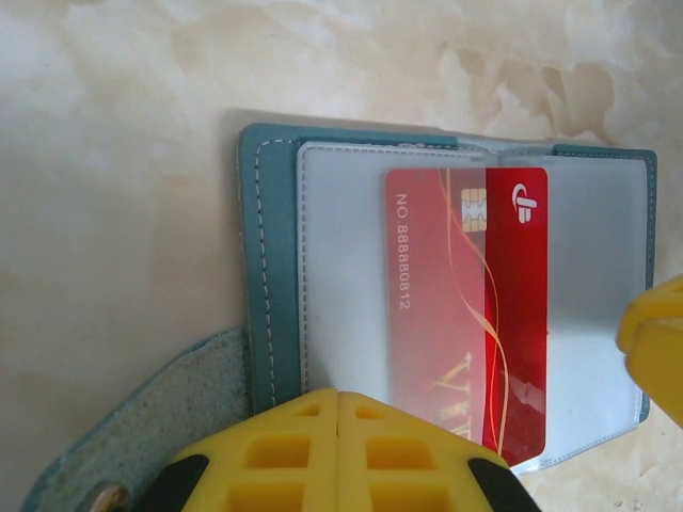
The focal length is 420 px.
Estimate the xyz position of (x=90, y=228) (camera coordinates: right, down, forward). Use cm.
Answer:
(-4.4, -0.6, 7.5)

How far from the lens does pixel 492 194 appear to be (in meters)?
0.109

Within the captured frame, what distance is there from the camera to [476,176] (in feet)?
0.351

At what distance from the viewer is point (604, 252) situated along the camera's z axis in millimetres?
138

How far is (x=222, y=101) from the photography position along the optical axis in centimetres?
8.5

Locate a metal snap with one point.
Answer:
[108,498]

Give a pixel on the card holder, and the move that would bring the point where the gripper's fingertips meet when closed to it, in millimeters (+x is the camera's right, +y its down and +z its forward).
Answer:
(267, 267), offset (-14, -33, -8)

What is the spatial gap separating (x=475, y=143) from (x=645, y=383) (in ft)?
0.236

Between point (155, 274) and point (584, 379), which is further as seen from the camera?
point (584, 379)

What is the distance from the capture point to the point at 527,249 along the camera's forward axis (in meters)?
0.116

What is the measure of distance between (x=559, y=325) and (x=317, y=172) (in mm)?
90

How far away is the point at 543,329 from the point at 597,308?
0.029m

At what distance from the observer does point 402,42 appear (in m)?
0.105

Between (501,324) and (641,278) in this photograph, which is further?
(641,278)

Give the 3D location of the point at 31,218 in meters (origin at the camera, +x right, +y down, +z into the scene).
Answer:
(-0.051, -0.007, 0.070)

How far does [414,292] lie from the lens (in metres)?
0.100

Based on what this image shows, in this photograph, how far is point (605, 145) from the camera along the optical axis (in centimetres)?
15.0

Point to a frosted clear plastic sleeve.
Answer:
(342, 267)

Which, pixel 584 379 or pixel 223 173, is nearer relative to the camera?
pixel 223 173

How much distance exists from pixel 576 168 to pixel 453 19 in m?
0.059
